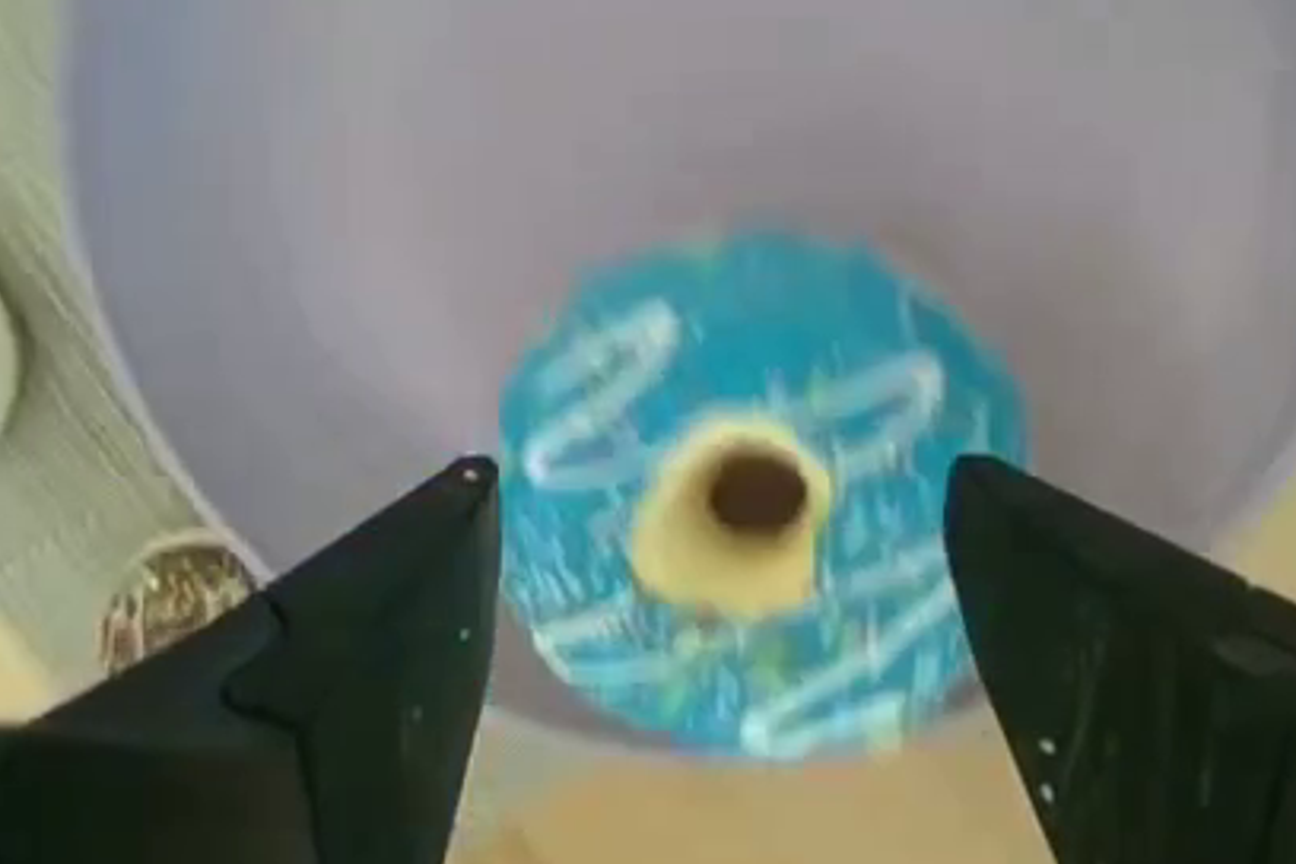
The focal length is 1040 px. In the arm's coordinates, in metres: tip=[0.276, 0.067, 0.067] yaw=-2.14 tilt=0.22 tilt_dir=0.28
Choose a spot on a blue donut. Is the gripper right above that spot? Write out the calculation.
Blue donut: at (738, 538)
Going straight down, the gripper lands at: (770, 413)
Error right in the image ≈ -0.004 m
Error up in the image ≈ -0.023 m
Image right, in the arm's axes = (cos(yaw), sin(yaw)) = (cos(-2.14), sin(-2.14)) = (-0.539, -0.842)
Image up, in the arm's axes = (-sin(yaw), cos(yaw)) = (0.842, -0.539)
Move = error right × image right + error up × image up = -0.004 × (-0.539, -0.842) + (-0.023) × (0.842, -0.539) = (-0.017, 0.016) m
Goal = tip + move = (0.276, 0.067) + (-0.017, 0.016) = (0.259, 0.083) m
Length of the move = √((-0.017)² + 0.016²) = 0.023 m
Lined up (within 0.02 m)? 0.023 ≥ 0.02, so no
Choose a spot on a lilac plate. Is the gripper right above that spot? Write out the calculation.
Lilac plate: at (430, 49)
Going straight down, the gripper lands at: (770, 413)
Error right in the image ≈ -0.059 m
Error up in the image ≈ 0.052 m
Image right, in the arm's axes = (cos(yaw), sin(yaw)) = (cos(-2.14), sin(-2.14)) = (-0.539, -0.842)
Image up, in the arm's axes = (-sin(yaw), cos(yaw)) = (0.842, -0.539)
Move = error right × image right + error up × image up = -0.059 × (-0.539, -0.842) + 0.052 × (0.842, -0.539) = (0.076, 0.022) m
Goal = tip + move = (0.276, 0.067) + (0.076, 0.022) = (0.352, 0.089) m
Length of the move = √(0.076² + 0.022²) = 0.079 m
Lined up (within 0.02 m)? 0.079 ≥ 0.02, so no
